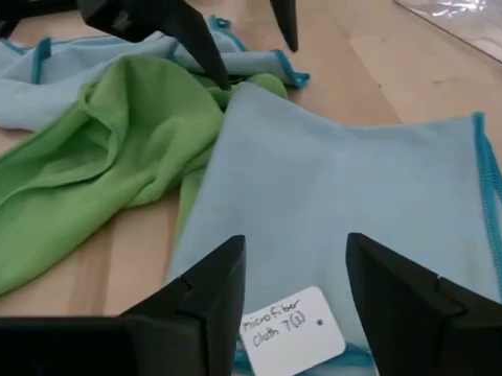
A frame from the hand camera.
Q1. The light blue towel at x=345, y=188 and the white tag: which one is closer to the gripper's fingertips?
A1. white tag

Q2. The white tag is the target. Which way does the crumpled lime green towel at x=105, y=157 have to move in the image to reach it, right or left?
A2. right

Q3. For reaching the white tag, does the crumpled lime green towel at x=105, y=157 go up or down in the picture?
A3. down

